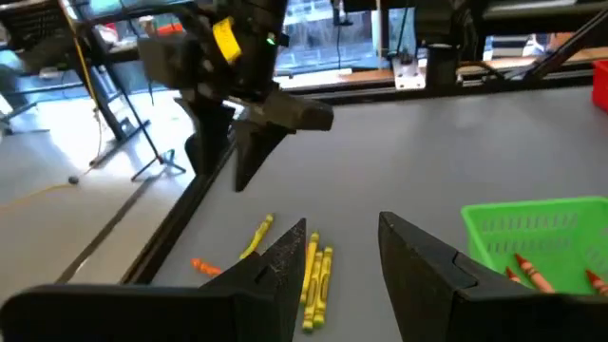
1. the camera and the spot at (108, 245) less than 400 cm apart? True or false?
true
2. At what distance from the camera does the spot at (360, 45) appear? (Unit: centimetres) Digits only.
306.3
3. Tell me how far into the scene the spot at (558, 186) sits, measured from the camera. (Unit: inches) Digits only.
13.3
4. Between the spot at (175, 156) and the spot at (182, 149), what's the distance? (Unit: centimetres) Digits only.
9.0
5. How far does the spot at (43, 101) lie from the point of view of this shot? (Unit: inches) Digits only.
130.2
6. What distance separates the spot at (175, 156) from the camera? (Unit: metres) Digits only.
2.346
